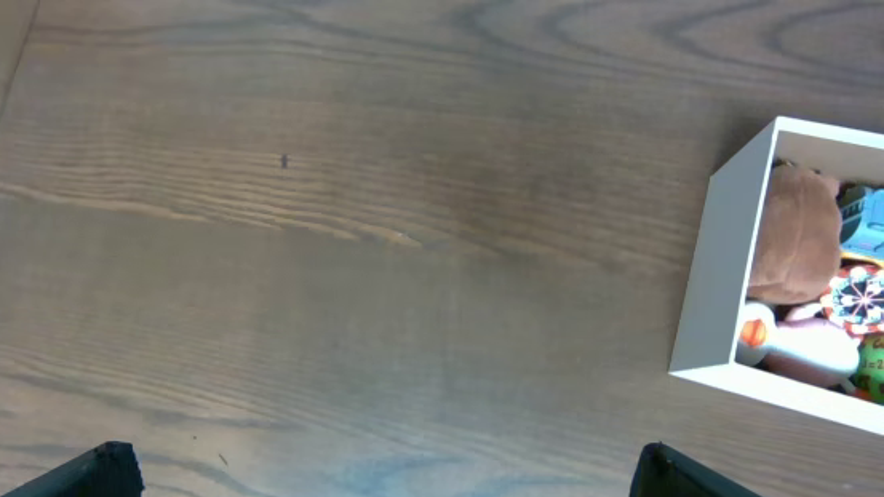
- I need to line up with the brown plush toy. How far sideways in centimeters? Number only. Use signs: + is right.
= 30.3
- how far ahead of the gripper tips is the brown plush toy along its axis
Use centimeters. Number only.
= 27.0
